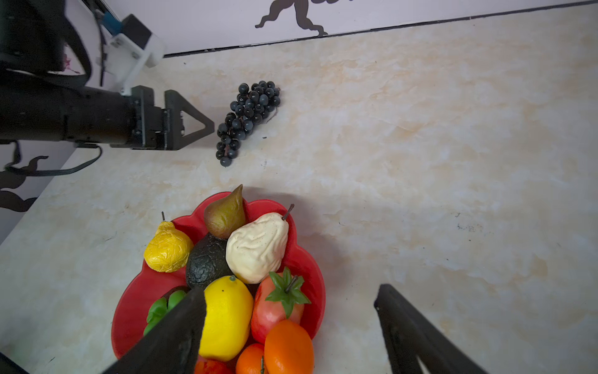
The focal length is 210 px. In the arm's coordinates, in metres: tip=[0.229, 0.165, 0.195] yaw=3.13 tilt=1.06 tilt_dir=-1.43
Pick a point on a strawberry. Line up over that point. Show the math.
Strawberry: pixel (275, 308)
Spot straight below the gripper: (334, 317)
Offset right in the image ≈ -0.050 m
Offset up in the image ≈ 0.005 m
Image right, in the arm's axes = (cos(yaw), sin(yaw)) = (cos(3.13), sin(3.13)) = (-1.000, 0.012)
Image up, in the arm's axes = (-sin(yaw), cos(yaw)) = (-0.012, -1.000)
Move = offset right × image right + offset up × image up = -0.050 × (-1.000, 0.012) + 0.005 × (-0.012, -1.000) = (0.050, -0.006) m
Target = tip + move = (0.229, 0.165) + (0.050, -0.006) = (0.279, 0.159) m
Distance to move = √(0.050² + (-0.006)²) = 0.050 m
Lined up before moving (within 0.02 m)? 0.050 ≥ 0.02, so no
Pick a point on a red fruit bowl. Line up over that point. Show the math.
Red fruit bowl: pixel (129, 308)
Spot straight below the gripper: (334, 317)
Offset right in the image ≈ -0.247 m
Offset up in the image ≈ 0.007 m
Image right, in the arm's axes = (cos(yaw), sin(yaw)) = (cos(3.13), sin(3.13)) = (-1.000, 0.012)
Image up, in the arm's axes = (-sin(yaw), cos(yaw)) = (-0.012, -1.000)
Move = offset right × image right + offset up × image up = -0.247 × (-1.000, 0.012) + 0.007 × (-0.012, -1.000) = (0.247, -0.010) m
Target = tip + move = (0.229, 0.165) + (0.247, -0.010) = (0.476, 0.155) m
Distance to move = √(0.247² + (-0.010)²) = 0.247 m
Lined up before moving (within 0.02 m)? 0.247 ≥ 0.02, so no
